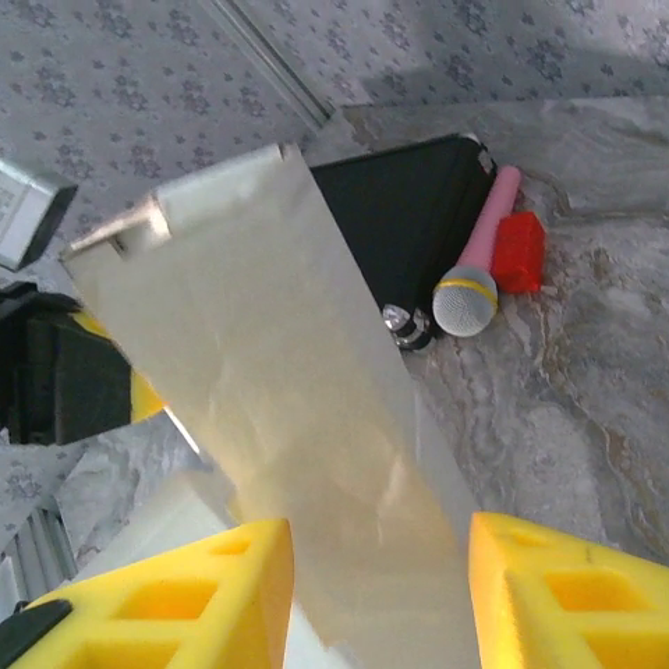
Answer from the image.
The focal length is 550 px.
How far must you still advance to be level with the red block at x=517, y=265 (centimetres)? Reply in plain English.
The forward offset of the red block at x=517, y=265 from the gripper's fingertips along the approach axis is 33.7 centimetres.

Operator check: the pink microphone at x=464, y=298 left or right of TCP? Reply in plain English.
To bring the tool in line with the pink microphone at x=464, y=298, nudge it right.

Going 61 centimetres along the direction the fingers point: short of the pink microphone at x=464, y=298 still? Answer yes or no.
no

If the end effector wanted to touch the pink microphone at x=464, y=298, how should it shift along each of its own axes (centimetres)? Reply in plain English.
In the gripper's own frame, the offset from the fingertips to the pink microphone at x=464, y=298 is 6.9 centimetres right, 8.2 centimetres down and 32.2 centimetres forward.

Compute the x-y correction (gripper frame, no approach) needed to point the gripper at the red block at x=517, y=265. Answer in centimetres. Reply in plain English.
The sideways and vertical offset from the gripper's axis to the red block at x=517, y=265 is 11.1 centimetres right and 6.0 centimetres down.

